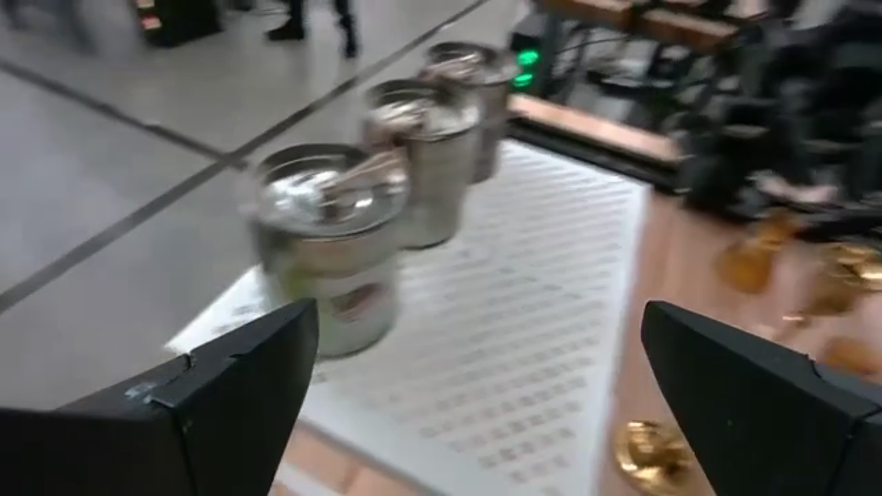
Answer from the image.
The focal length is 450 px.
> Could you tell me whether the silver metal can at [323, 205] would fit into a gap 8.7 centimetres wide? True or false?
true
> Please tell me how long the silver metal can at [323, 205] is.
The length of the silver metal can at [323, 205] is about 11.6 centimetres.
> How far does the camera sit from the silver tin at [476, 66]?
Measured from the camera, the silver tin at [476, 66] is 33.6 centimetres away.
